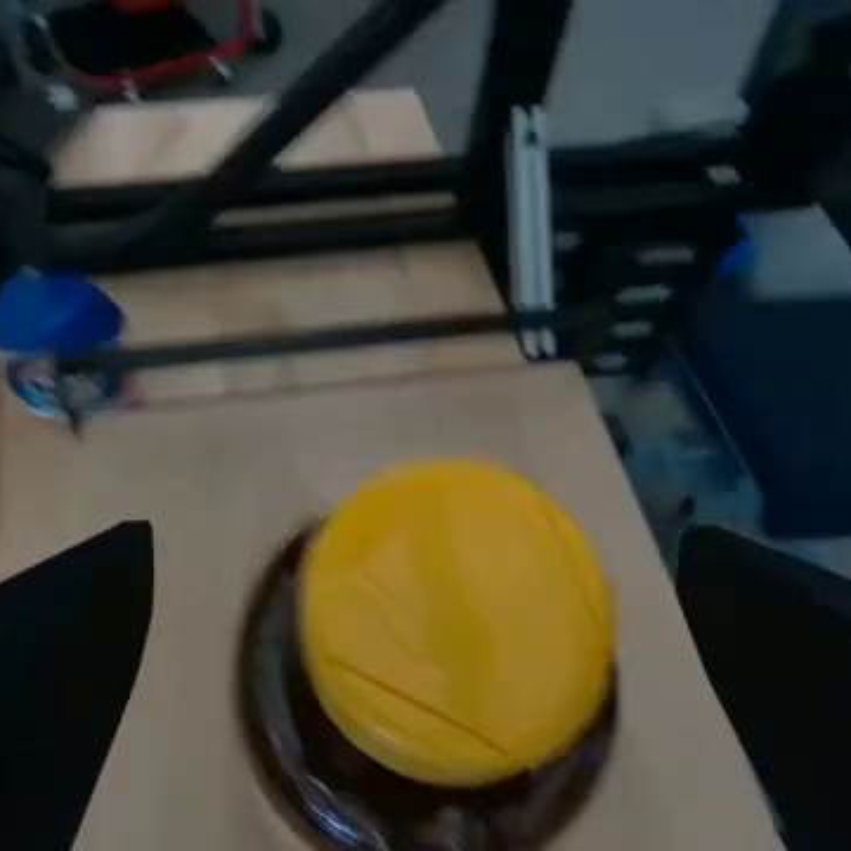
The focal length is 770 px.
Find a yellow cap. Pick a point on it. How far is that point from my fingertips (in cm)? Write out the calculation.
Where the fingertips would meet: pixel (433, 566), depth ≈ 11.0 cm
Yellow cap: pixel (455, 589), depth ≈ 11.5 cm
Forward = object depth - fingertip depth = 11.5 - 11.0 = 0.5 cm
Right of the fingertips ≈ 0.4 cm
Down from the fingertips ≈ 0.5 cm
Straight-line distance = √(forward² + right² + down²) = √(0.5² + 0.4² + 0.5²) = 0.8 cm
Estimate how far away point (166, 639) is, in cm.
24.3
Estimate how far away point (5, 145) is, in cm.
49.6
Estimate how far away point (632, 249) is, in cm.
59.7
